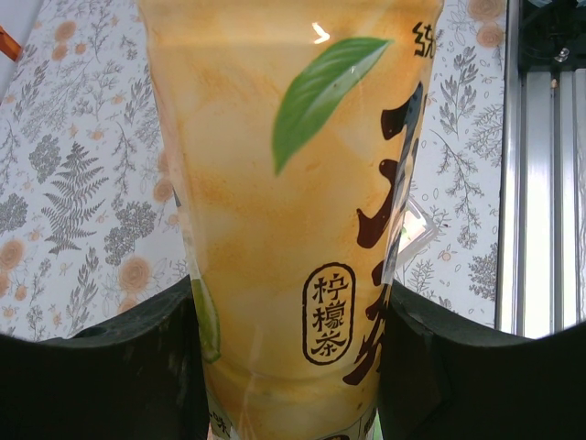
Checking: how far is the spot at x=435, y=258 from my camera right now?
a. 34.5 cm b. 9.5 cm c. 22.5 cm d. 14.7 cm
a.
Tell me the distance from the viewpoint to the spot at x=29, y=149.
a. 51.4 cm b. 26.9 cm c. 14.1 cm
a.
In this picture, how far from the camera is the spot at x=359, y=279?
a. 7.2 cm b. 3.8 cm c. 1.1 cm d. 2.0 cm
a.
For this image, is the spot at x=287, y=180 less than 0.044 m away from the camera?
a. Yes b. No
b.
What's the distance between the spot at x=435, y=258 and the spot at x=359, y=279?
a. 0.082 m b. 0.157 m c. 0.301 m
c.
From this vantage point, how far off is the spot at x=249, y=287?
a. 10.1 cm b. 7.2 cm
b.
